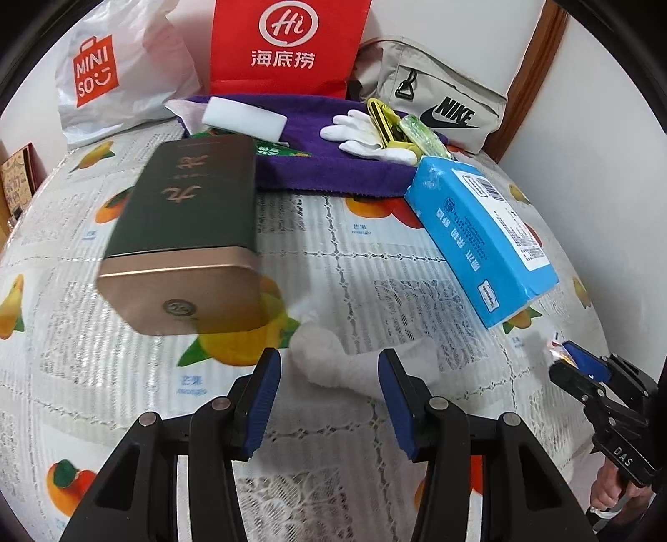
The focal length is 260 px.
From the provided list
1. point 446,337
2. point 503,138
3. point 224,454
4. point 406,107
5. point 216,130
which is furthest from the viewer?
point 503,138

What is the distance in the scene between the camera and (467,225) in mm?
180

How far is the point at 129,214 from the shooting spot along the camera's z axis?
0.312 ft

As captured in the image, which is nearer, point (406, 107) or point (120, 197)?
point (120, 197)

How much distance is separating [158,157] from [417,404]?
193 millimetres

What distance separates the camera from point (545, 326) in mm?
207

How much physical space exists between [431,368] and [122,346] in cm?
19.3

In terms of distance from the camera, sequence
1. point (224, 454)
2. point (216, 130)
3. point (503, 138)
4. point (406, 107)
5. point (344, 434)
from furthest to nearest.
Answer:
1. point (503, 138)
2. point (406, 107)
3. point (216, 130)
4. point (344, 434)
5. point (224, 454)

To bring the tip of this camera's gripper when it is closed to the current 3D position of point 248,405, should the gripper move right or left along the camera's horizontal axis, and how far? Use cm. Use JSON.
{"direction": "left", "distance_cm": 2.6}

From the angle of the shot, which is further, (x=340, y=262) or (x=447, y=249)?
(x=447, y=249)

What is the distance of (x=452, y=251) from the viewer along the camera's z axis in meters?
0.20

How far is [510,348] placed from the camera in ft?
0.58

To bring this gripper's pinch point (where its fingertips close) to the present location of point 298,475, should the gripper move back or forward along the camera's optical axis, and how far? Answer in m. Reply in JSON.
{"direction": "back", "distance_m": 0.025}

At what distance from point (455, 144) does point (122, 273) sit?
0.57 m

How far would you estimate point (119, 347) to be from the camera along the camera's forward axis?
0.375ft

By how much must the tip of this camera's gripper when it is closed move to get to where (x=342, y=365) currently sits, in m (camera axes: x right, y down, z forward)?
(0.008, 0.006, 0.005)

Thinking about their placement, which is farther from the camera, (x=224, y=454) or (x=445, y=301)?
(x=445, y=301)

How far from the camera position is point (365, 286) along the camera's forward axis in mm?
180

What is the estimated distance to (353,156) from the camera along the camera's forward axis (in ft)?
0.85

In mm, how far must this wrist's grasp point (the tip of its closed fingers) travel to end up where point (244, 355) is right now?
48

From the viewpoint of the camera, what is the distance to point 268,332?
0.15 m

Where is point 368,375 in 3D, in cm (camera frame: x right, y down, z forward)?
(2.2, 4.8, 13.8)

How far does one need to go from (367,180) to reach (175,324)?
0.626 feet

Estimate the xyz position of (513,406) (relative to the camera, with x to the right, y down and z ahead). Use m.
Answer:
(0.147, 0.093, 0.150)

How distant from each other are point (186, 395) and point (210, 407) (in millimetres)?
60

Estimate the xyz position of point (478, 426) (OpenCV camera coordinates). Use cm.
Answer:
(4.8, 4.4, 6.4)

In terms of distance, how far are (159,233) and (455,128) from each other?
52.0 centimetres
